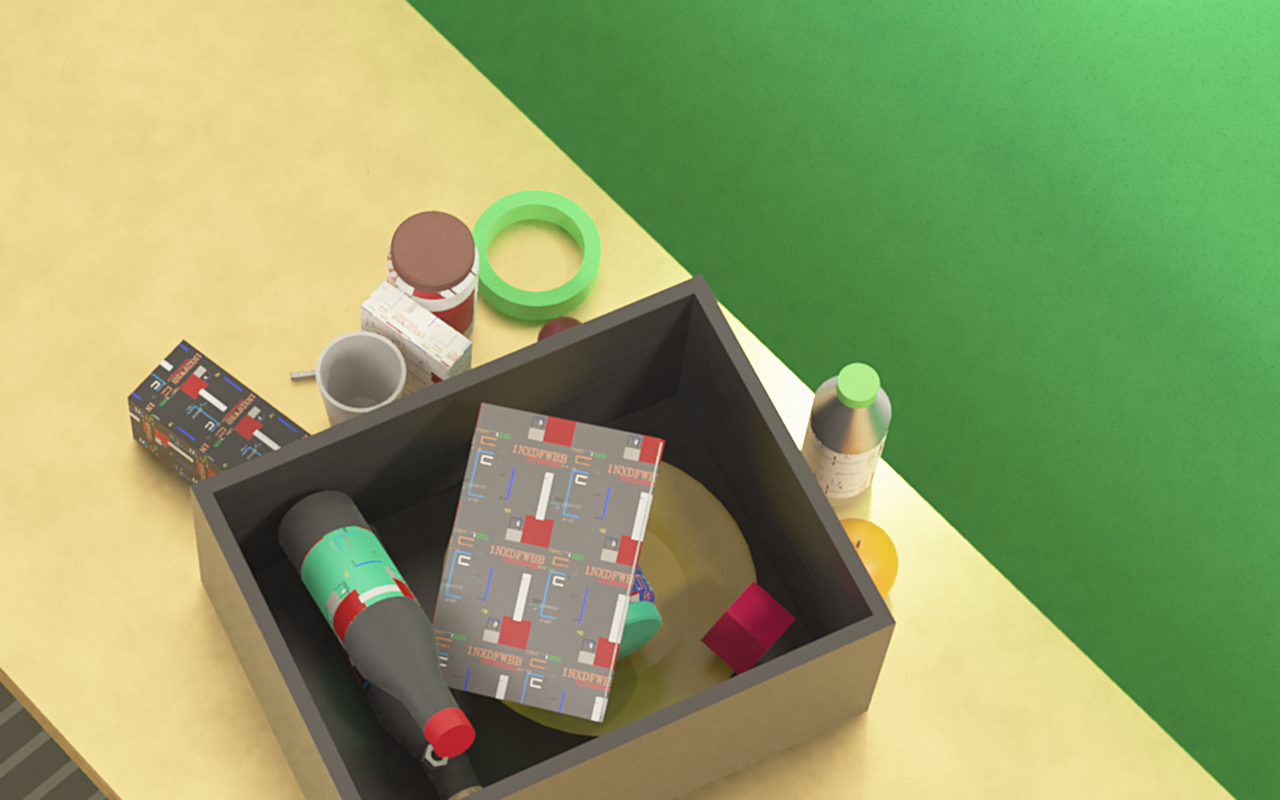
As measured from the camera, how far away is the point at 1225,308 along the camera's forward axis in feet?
9.284

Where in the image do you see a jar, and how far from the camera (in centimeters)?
[437, 267], 271.5 centimeters

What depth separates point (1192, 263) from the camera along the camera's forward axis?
282.5cm

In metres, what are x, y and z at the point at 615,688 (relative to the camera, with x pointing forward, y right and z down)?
(2.675, -0.018, 0.209)

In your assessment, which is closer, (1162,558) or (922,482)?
(1162,558)

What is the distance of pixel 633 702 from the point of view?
2.666 meters

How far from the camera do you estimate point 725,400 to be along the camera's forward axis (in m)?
2.695

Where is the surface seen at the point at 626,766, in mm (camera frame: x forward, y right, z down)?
(2552, -9, 253)

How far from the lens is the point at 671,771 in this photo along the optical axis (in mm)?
2611

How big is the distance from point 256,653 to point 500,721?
0.659ft

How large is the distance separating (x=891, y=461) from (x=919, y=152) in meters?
0.518

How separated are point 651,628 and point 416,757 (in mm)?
192

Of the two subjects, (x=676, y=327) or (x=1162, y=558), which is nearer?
(x=676, y=327)

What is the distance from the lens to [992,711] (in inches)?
106.96

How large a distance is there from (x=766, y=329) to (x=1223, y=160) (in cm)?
89.8

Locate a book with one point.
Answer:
(544, 559)

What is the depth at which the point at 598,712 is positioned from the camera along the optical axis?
100.14 inches

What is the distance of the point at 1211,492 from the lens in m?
3.040

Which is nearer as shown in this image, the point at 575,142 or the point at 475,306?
the point at 475,306
